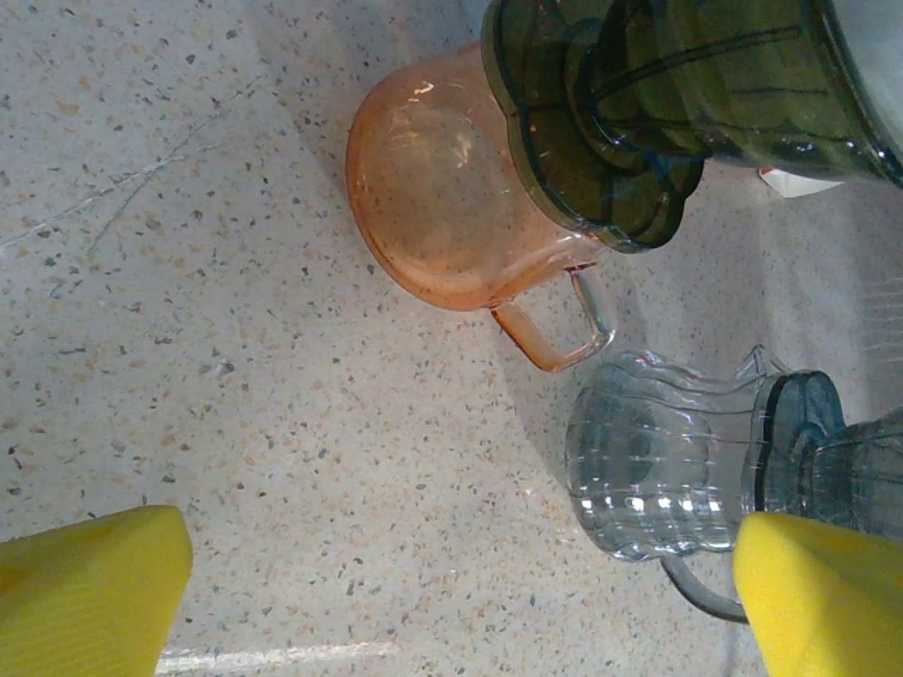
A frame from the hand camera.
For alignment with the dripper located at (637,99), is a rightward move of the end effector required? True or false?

true

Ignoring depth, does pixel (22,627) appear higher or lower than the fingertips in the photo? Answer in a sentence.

Pixel (22,627) is lower in the photo.

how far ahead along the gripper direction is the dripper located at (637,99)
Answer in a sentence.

Moving straight along its axis, the tool tip reaches the level of the dripper located at (637,99) after 89 mm.

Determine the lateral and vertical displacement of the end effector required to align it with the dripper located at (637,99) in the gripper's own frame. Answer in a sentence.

To center the dripper located at (637,99) on the tool axis, the gripper moves 46 mm right and 63 mm up.

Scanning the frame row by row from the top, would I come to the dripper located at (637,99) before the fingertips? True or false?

True.

